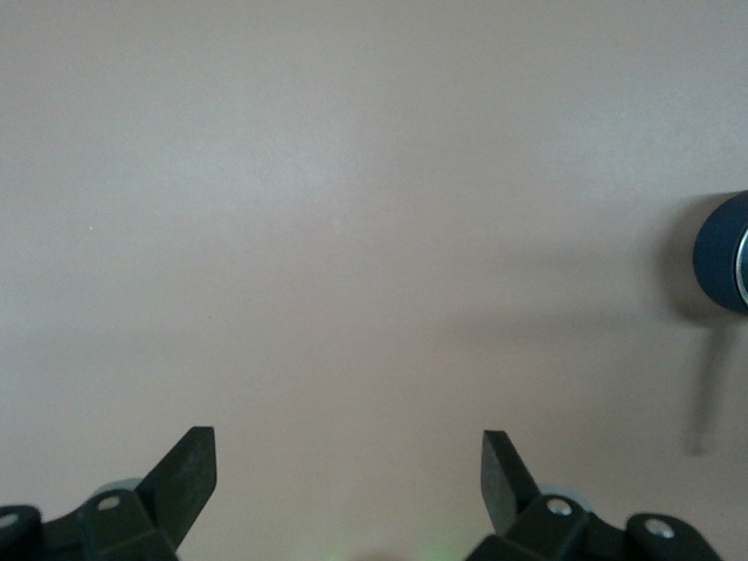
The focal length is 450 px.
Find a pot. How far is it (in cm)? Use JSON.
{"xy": [725, 250], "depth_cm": 50.8}
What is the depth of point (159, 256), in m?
0.63
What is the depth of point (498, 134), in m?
0.57
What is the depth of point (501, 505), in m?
0.13
